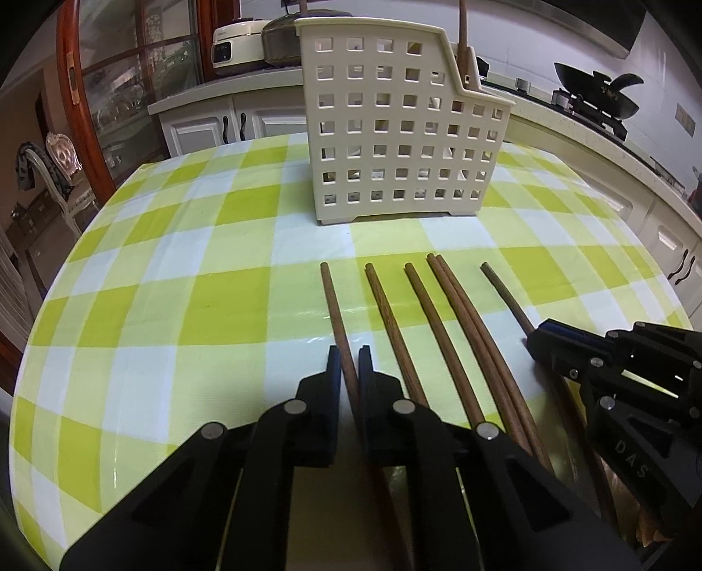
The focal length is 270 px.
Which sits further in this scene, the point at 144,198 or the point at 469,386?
the point at 144,198

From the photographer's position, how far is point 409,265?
16.9cm

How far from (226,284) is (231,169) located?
19.2 centimetres

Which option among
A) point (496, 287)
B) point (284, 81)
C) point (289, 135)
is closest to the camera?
point (496, 287)

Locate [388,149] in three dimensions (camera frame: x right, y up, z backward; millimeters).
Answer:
(25, 91, -159)

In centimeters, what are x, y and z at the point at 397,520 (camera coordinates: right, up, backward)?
(2.0, -9.7, -8.2)

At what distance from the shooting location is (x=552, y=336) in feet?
0.368

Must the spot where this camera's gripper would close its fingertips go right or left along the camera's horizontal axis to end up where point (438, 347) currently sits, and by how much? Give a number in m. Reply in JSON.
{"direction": "right", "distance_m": 0.047}

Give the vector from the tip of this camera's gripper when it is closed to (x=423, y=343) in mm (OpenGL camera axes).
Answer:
(39, 6, -8)

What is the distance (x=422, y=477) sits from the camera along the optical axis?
2.05 inches

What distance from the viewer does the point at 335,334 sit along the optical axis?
14.1 cm

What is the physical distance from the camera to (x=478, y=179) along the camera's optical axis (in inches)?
7.28

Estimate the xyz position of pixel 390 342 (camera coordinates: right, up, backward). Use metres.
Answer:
(0.021, -0.028, -0.139)

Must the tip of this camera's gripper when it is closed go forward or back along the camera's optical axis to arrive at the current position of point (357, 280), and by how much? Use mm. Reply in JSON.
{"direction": "forward", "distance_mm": 36}

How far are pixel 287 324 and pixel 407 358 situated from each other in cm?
6.6

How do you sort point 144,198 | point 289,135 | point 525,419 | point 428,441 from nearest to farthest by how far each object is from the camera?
point 428,441, point 525,419, point 144,198, point 289,135

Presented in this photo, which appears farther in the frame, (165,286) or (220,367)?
(165,286)

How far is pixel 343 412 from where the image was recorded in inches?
4.54

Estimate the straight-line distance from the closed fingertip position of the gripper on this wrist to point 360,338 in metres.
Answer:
0.015

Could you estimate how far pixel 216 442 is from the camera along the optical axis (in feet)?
0.201

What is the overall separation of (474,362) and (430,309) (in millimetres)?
39

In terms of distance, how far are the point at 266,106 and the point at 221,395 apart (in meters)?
0.677

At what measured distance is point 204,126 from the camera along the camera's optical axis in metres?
0.628

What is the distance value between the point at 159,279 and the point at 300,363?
133mm

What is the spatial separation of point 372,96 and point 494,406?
0.182 metres

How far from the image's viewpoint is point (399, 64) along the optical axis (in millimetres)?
113

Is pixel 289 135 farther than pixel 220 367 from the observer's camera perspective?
Yes
